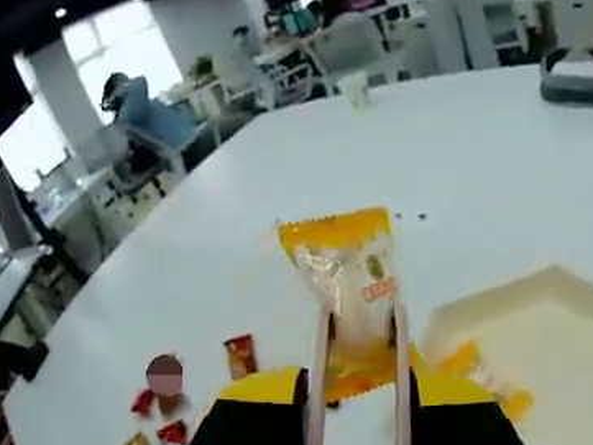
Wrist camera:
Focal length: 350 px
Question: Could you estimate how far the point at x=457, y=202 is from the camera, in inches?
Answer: around 15.7 in

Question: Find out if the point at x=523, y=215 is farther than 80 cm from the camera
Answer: nope

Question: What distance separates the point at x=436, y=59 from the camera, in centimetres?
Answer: around 212.7 cm

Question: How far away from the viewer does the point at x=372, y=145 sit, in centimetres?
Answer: around 62.4 cm

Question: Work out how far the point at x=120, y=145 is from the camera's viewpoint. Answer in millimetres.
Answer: around 2818 mm

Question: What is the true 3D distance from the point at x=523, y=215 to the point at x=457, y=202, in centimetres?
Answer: around 8.9 cm

